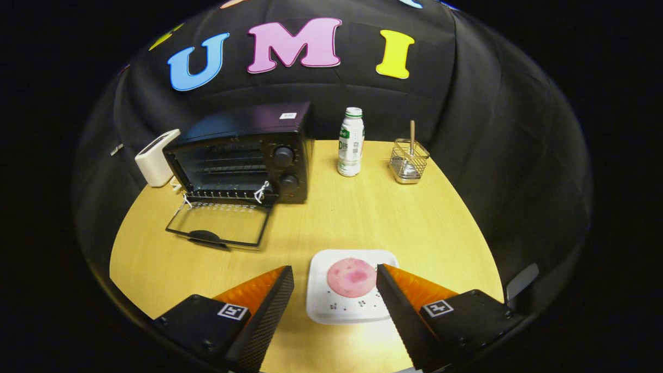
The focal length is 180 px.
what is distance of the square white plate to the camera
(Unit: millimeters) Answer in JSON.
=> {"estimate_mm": 227}
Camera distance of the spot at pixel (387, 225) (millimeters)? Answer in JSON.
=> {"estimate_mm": 355}
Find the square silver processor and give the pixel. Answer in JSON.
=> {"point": null}
